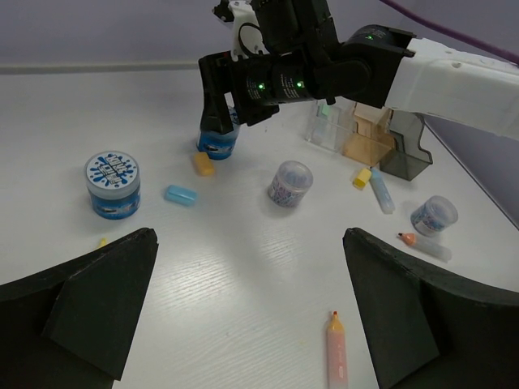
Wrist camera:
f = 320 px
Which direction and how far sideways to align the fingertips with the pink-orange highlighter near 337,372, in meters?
right: 0.099 meters
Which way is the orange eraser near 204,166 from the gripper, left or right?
left
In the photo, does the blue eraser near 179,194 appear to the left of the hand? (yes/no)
yes
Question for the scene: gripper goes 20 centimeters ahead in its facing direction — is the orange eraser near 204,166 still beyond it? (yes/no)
yes
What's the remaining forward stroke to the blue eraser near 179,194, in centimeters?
21.1 centimeters
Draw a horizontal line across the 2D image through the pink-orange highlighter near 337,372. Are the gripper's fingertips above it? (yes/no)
yes
